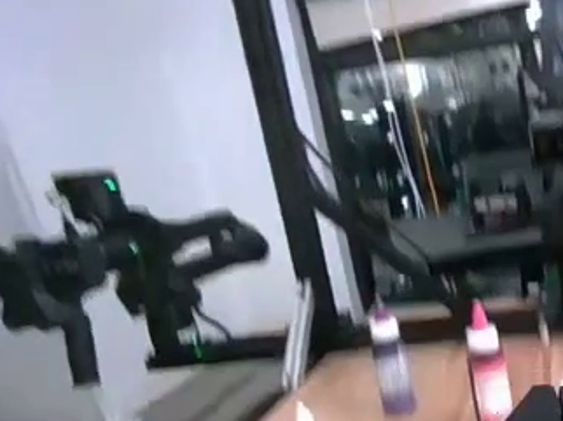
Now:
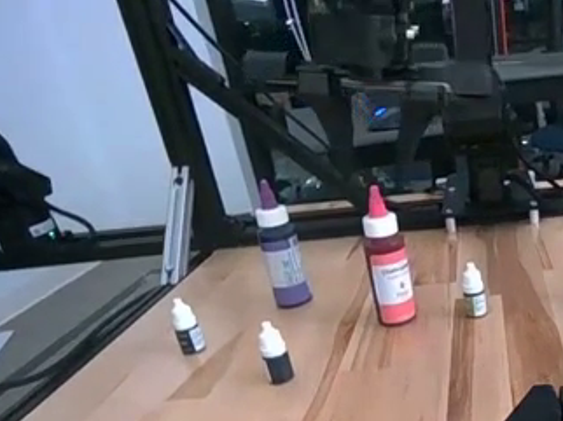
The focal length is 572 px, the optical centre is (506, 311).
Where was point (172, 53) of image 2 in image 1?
[307, 190]
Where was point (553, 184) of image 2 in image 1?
out of view
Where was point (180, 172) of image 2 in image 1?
[304, 285]
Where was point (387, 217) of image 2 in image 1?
[488, 330]
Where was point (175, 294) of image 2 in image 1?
[297, 399]
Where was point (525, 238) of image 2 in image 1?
out of view
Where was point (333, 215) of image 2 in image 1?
[434, 322]
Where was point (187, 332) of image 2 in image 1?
out of view
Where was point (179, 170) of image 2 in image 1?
[302, 283]
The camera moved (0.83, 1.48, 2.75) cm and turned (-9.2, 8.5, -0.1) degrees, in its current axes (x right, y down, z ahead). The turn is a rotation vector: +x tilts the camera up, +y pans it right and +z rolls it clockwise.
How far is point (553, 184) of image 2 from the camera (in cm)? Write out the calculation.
Match in image 1: out of view, so can't triangulate
Estimated depth: about 78.4 cm
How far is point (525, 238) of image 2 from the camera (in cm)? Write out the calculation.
Match in image 1: out of view, so can't triangulate
Estimated depth: about 68.2 cm
